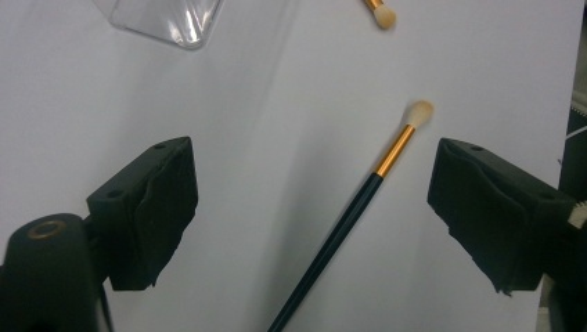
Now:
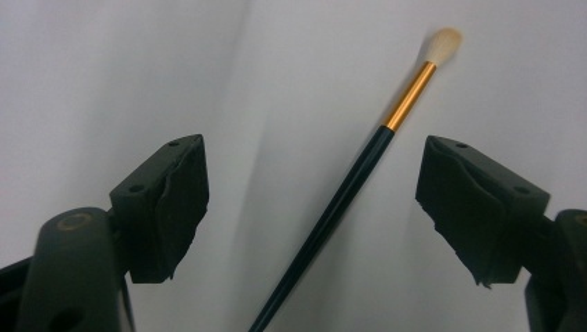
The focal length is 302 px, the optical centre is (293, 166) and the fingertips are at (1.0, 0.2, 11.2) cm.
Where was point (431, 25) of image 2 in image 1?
[410, 97]
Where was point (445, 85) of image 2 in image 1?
[423, 143]
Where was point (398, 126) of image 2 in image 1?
[385, 174]
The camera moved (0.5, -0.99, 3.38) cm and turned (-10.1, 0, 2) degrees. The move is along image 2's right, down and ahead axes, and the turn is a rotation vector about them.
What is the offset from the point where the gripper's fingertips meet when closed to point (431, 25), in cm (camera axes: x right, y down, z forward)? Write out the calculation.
In image 1: (410, 97)
Lens distortion: small
Corrected for the turn = (410, 97) rotated by (10.1, 0, -2) degrees = (413, 34)
Disparity in x = 413 - 431 = -18 px
Pixels from centre = 413 - 293 = 120 px
Depth = (focal length * move right - pixels from centre * move ahead) / disparity = (302 * 0.5 - 120 * 3.38) / (-18) = (151 - 405.6) / (-18) = -254.6 / (-18) = 14.1 cm
Right of the camera = (x - centre x) * depth / focal length = (431 - 293) * 14.1 / 302 = 6.4 cm
Down from the camera = (y - centre y) * depth / focal length = (25 - 166) * 14.1 / 302 = -6.6 cm
Offset = (right, down, depth) - fingertips = (6.4, -6.6, 14.1) - (1.0, 0.2, 11.2) = (5.4, -6.8, 2.9) cm
Between the fingers? no
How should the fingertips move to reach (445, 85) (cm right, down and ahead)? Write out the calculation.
In image 1: (423, 143)
Lens distortion: small
Corrected for the turn = (423, 143) rotated by (10.1, 0, -2) degrees = (425, 83)
Disparity in x = 425 - 445 = -20 px
Pixels from centre = 425 - 293 = 132 px
Depth = (focal length * move right - pixels from centre * move ahead) / disparity = (302 * 0.5 - 132 * 3.38) / (-20) = (151 - 446.16) / (-20) = -295.16 / (-20) = 14.8 cm
Right of the camera = (x - centre x) * depth / focal length = (445 - 293) * 14.8 / 302 = 7.4 cm
Down from the camera = (y - centre y) * depth / focal length = (85 - 166) * 14.8 / 302 = -4.0 cm
Offset = (right, down, depth) - fingertips = (7.4, -4.0, 14.8) - (1.0, 0.2, 11.2) = (6.4, -4.2, 3.6) cm
Between the fingers? no
